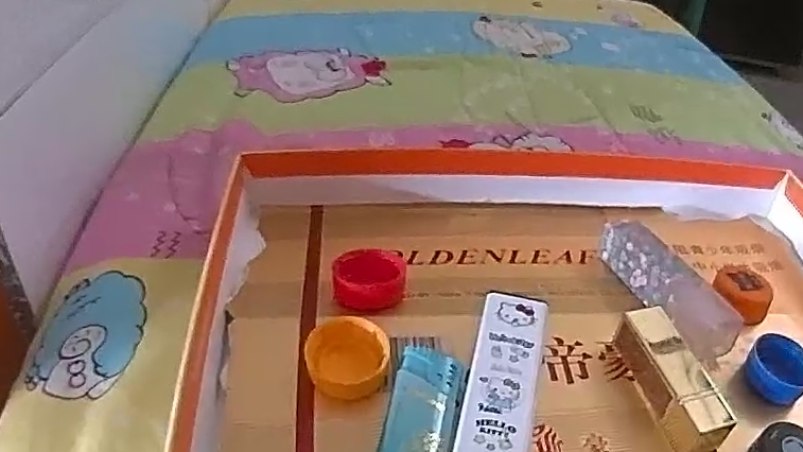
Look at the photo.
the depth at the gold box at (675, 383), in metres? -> About 0.227 m.
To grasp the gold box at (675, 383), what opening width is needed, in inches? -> About 1.0 in.
